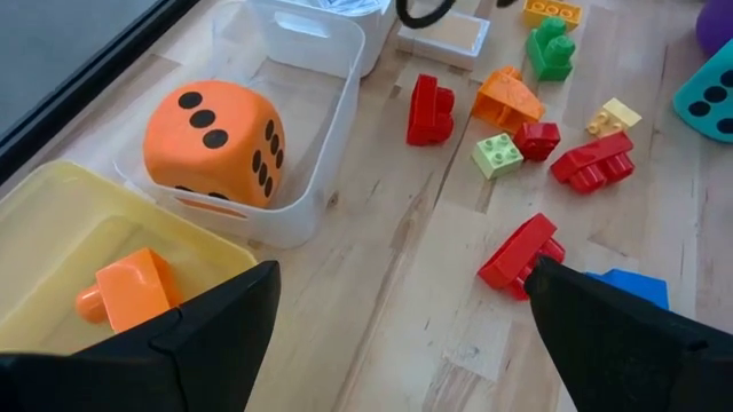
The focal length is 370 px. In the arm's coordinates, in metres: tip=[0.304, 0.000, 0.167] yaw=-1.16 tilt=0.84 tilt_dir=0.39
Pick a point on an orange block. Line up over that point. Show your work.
Orange block: at (507, 107)
Spot straight below the gripper: (376, 353)
Gap right in the image ≈ 0.123 m
Gap up in the image ≈ 0.216 m
Image right, in the arm's axes = (cos(yaw), sin(yaw)) = (cos(-1.16), sin(-1.16)) = (0.399, -0.917)
Image up, in the arm's axes = (-sin(yaw), cos(yaw)) = (0.917, 0.399)
Move = gap right × image right + gap up × image up = 0.123 × (0.399, -0.917) + 0.216 × (0.917, 0.399) = (0.247, -0.027) m
New position = tip + move = (0.304, 0.000) + (0.247, -0.027) = (0.551, -0.027) m
Distance to move = √(0.247² + (-0.027)²) = 0.248 m
Already lined up (within 0.02 m)? 0.248 ≥ 0.02, so no
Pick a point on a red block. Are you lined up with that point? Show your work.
Red block: at (505, 272)
Spot straight below the gripper: (376, 353)
Gap right in the image ≈ 0.094 m
Gap up in the image ≈ 0.053 m
Image right, in the arm's axes = (cos(yaw), sin(yaw)) = (cos(-1.16), sin(-1.16)) = (0.399, -0.917)
Image up, in the arm's axes = (-sin(yaw), cos(yaw)) = (0.917, 0.399)
Move = gap right × image right + gap up × image up = 0.094 × (0.399, -0.917) + 0.053 × (0.917, 0.399) = (0.086, -0.065) m
New position = tip + move = (0.304, 0.000) + (0.086, -0.065) = (0.390, -0.065) m
Distance to move = √(0.086² + (-0.065)²) = 0.108 m
Lined up (within 0.02 m)? 0.108 ≥ 0.02, so no
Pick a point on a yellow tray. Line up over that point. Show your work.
Yellow tray: at (77, 222)
Spot straight below the gripper: (376, 353)
Gap right in the image ≈ -0.250 m
Gap up in the image ≈ 0.099 m
Image right, in the arm's axes = (cos(yaw), sin(yaw)) = (cos(-1.16), sin(-1.16)) = (0.399, -0.917)
Image up, in the arm's axes = (-sin(yaw), cos(yaw)) = (0.917, 0.399)
Move = gap right × image right + gap up × image up = -0.250 × (0.399, -0.917) + 0.099 × (0.917, 0.399) = (-0.009, 0.269) m
New position = tip + move = (0.304, 0.000) + (-0.009, 0.269) = (0.295, 0.269) m
Distance to move = √((-0.009)² + 0.269²) = 0.269 m
Already lined up (within 0.02 m)? 0.269 ≥ 0.02, so no
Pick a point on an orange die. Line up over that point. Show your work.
Orange die: at (214, 136)
Spot straight below the gripper: (376, 353)
Gap right in the image ≈ -0.114 m
Gap up in the image ≈ 0.128 m
Image right, in the arm's axes = (cos(yaw), sin(yaw)) = (cos(-1.16), sin(-1.16)) = (0.399, -0.917)
Image up, in the arm's axes = (-sin(yaw), cos(yaw)) = (0.917, 0.399)
Move = gap right × image right + gap up × image up = -0.114 × (0.399, -0.917) + 0.128 × (0.917, 0.399) = (0.072, 0.156) m
New position = tip + move = (0.304, 0.000) + (0.072, 0.156) = (0.376, 0.156) m
Distance to move = √(0.072² + 0.156²) = 0.172 m
Already lined up (within 0.02 m)? 0.172 ≥ 0.02, so no
